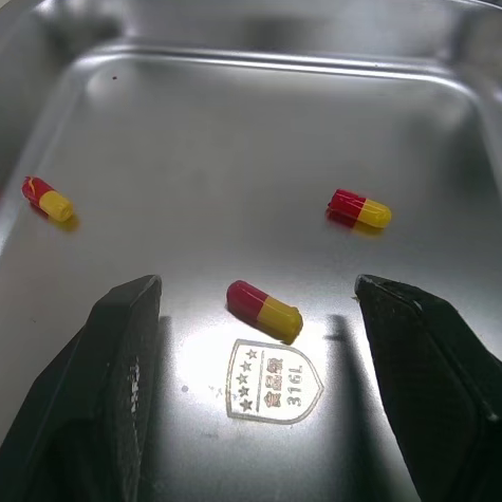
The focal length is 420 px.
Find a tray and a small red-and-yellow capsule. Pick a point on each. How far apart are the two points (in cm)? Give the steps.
Tray: at (200, 124), depth ~ 15.2 cm
Small red-and-yellow capsule: at (38, 192), depth ~ 12.6 cm
Difference in the image plane ~ 5.6 cm
Depth difference = 15.2 - 12.6 = 2.6 cm
Straight-line distance = sqrt(difference in the image plane**2 + depth difference**2) = sqrt(5.6**2 + 2.6**2) = 6.2 cm
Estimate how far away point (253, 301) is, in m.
0.106
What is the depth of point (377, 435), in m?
0.093
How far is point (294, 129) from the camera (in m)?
0.150
